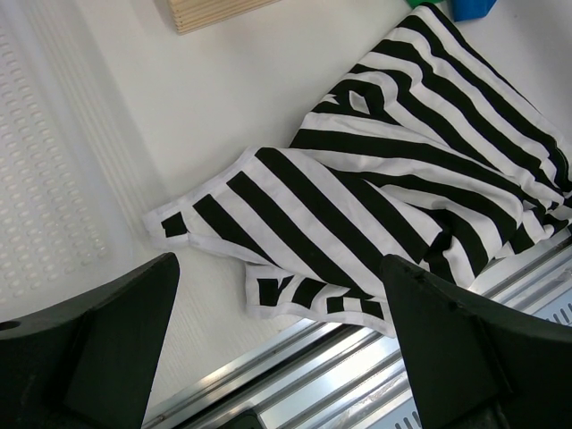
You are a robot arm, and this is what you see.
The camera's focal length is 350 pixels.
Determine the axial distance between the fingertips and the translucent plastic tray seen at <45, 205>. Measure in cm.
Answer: 13.9cm
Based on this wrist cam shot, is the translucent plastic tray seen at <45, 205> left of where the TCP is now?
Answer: yes
